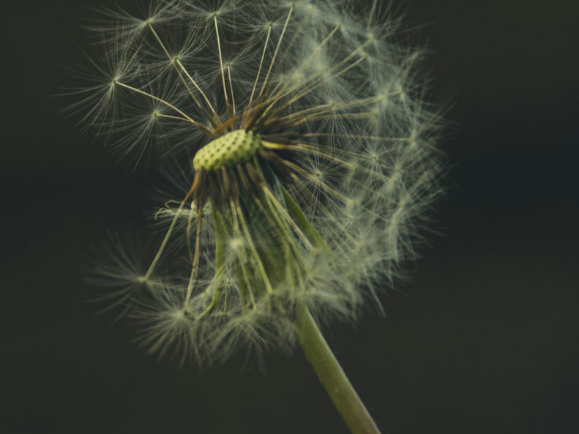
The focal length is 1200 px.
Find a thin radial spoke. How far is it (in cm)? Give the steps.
Position in the image: (221, 62)
Edges: (214, 12), (229, 114)
Apparent size = √((229 − 214)² + (114 − 12)²) = 103 px
Real size ≈ 1.2 cm
Depth = focal length × real size ÷ apparent size = 1200 × 1.2 ÷ 103 = 14.0 cm
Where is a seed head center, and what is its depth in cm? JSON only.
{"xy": [227, 150], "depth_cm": 12.4}
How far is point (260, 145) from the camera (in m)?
0.125
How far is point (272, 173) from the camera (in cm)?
12.7
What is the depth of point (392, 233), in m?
0.145
